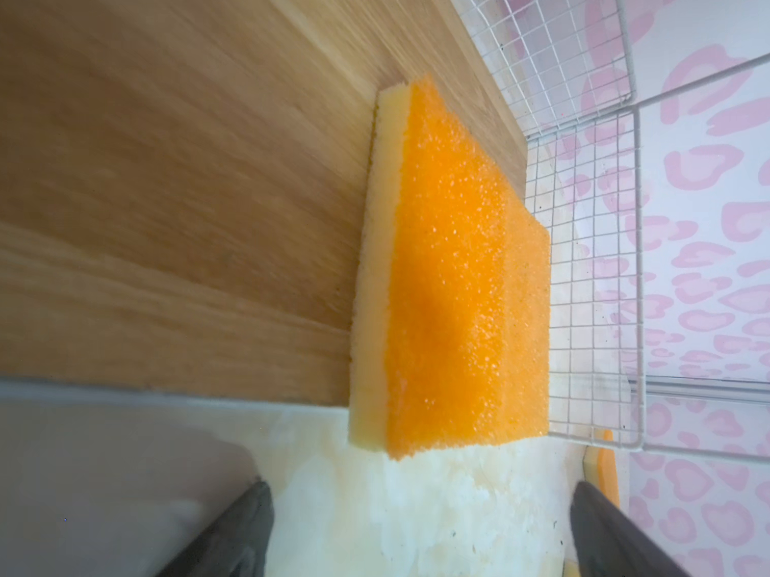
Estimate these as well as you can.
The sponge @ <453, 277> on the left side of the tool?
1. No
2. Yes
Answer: 1.
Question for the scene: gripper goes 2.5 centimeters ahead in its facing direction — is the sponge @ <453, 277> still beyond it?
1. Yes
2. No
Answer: 1.
